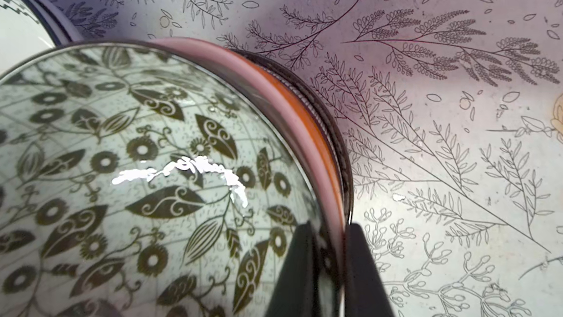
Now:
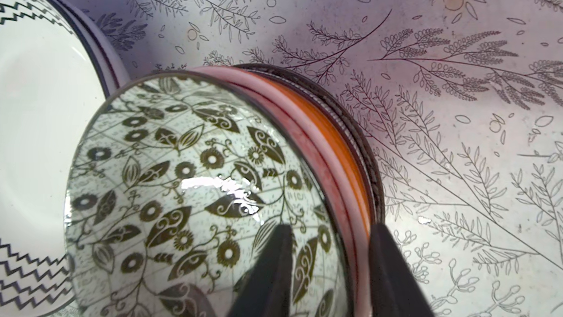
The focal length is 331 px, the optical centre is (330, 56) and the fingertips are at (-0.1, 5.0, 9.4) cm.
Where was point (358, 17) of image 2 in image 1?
[331, 0]
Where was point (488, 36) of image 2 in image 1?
[457, 15]
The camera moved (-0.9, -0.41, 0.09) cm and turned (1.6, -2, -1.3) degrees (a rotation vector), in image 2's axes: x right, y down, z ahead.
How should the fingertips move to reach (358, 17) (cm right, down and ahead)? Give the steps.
Same point in image 1: (331, 0)
Lens distortion: small, but non-square pixels can throw off triangulation
Depth ~ 19.8 cm
Right of the camera = (x - centre x) * depth / focal length = (358 - 330) * 19.8 / 331 = 1.7 cm
Down from the camera = (y - centre y) * depth / focal length = (17 - 56) * 19.8 / 331 = -2.3 cm
Offset = (right, down, depth) - fingertips = (1.7, -2.3, 19.8) - (-0.1, 5.0, 9.4) = (1.8, -7.3, 10.4) cm
Between the fingers? no
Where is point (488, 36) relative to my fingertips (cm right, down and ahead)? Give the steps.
Same point in image 1: (457, 15)
Lens distortion: small
Corrected for the turn = (457, 15) rotated by (-1.6, 2, 1.3) degrees = (471, 27)
Shift in x = 471 - 488 = -17 px
Pixels from centre = 471 - 330 = 141 px
Depth = (focal length * move right - pixels from centre * move ahead) / shift = (331 * (-0.9) - 141 * 0.09) / (-17) = (-297.9 - 12.69) / (-17) = -310.59 / (-17) = 18.3 cm
Right of the camera = (x - centre x) * depth / focal length = (488 - 330) * 18.3 / 331 = 8.7 cm
Down from the camera = (y - centre y) * depth / focal length = (36 - 56) * 18.3 / 331 = -1.1 cm
Offset = (right, down, depth) - fingertips = (8.7, -1.1, 18.3) - (-0.1, 5.0, 9.4) = (8.8, -6.1, 8.9) cm
Between the fingers? no
